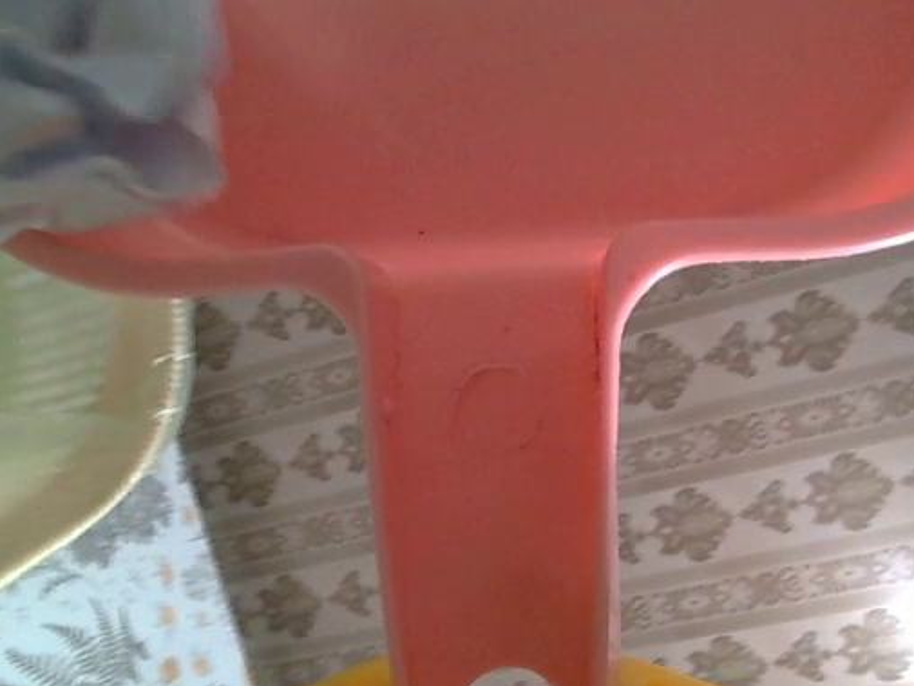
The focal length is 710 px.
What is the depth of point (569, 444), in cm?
6.9
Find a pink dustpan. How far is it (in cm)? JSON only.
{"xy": [476, 172], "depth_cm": 9.7}
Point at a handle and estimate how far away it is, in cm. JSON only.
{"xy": [493, 361], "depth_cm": 6.8}
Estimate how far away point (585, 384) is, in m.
0.068
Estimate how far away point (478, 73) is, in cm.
9.5
